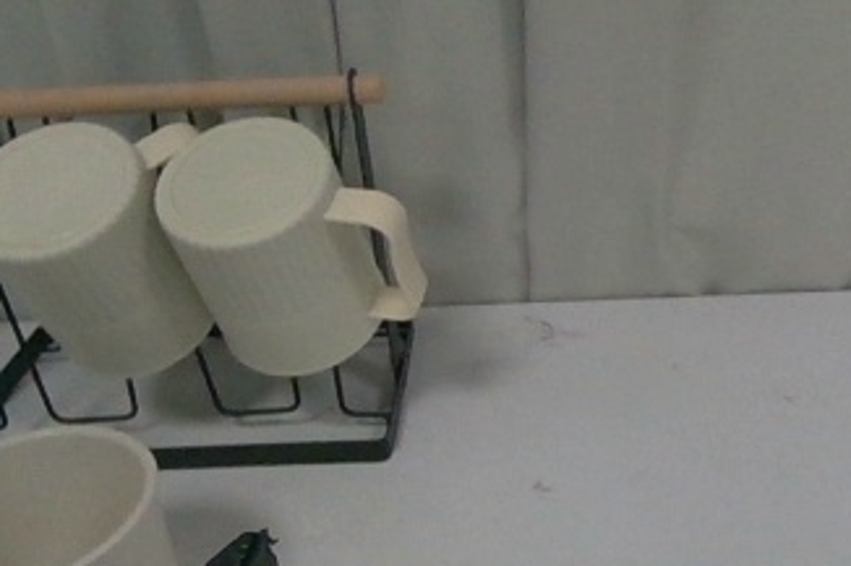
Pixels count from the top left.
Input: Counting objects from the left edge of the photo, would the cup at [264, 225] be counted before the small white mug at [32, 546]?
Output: no
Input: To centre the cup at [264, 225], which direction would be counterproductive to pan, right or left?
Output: right
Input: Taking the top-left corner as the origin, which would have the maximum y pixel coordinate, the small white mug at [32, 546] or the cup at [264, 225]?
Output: the small white mug
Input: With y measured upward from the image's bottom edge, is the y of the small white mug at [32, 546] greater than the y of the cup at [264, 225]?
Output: no
